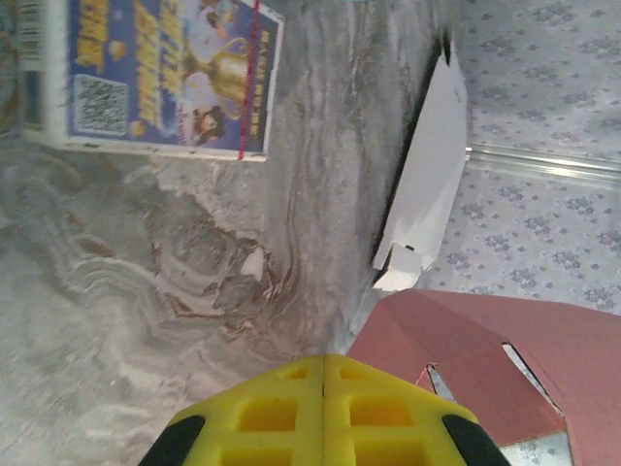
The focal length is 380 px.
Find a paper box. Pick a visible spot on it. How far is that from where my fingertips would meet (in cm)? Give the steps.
Where the fingertips would meet: at (320, 376), depth ≈ 9.3 cm
Paper box: at (134, 77), depth ≈ 10.7 cm
Forward = object depth − fingertip depth = 10.7 − 9.3 = 1.4 cm
Right of the fingertips ≈ -5.3 cm
Down from the fingertips ≈ -7.9 cm
Straight-line distance = √(forward² + right² + down²) = √(1.4² + (-5.3)² + (-7.9)²) = 9.6 cm
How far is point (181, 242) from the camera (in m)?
0.16
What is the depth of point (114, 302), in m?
0.14
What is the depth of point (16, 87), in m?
0.10
